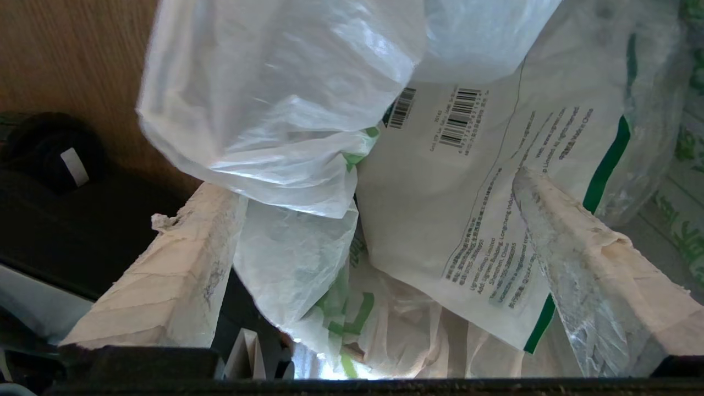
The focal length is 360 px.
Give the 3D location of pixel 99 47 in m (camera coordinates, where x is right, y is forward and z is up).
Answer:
(-0.297, 0.409, 0.179)

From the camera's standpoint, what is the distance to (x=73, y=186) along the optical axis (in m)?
0.439

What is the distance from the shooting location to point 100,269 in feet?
1.101

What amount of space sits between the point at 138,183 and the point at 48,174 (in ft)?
0.329

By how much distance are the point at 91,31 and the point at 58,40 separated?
0.171ft

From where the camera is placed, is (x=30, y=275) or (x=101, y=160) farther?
(x=101, y=160)

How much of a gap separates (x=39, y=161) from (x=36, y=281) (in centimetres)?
18.5

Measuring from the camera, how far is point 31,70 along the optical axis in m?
0.443

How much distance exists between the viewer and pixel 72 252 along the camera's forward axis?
333 mm

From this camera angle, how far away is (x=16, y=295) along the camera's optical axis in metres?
0.308

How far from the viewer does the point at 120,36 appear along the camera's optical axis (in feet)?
1.299

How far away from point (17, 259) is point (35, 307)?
48 millimetres

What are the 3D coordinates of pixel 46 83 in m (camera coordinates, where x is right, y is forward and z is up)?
(-0.396, 0.450, 0.151)

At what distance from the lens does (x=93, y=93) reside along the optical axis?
0.446 metres

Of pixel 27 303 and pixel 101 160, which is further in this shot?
pixel 101 160

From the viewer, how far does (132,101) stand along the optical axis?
0.441 metres

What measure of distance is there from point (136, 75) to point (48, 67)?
12.3cm

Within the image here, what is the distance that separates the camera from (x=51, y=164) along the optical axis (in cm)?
41.9

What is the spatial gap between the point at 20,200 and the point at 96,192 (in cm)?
10.4

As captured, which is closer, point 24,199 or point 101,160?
point 24,199

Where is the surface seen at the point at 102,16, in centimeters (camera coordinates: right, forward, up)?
(-27.9, 38.8, 20.4)
